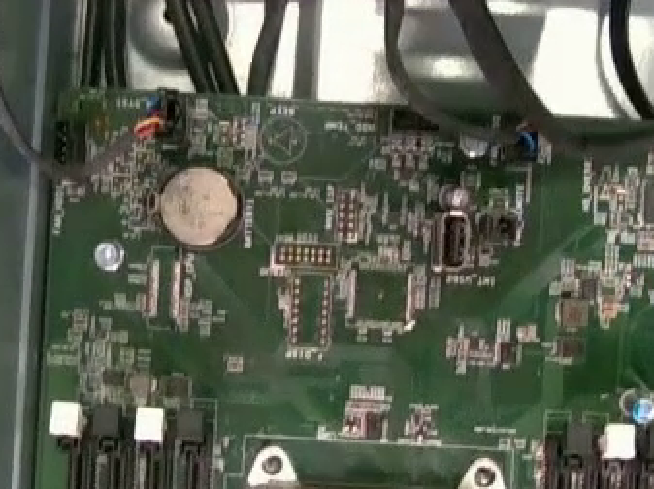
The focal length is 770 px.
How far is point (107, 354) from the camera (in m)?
0.204
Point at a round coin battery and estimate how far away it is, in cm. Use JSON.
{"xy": [195, 204], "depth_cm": 19.8}
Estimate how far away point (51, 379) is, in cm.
20.4
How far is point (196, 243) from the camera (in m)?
0.199
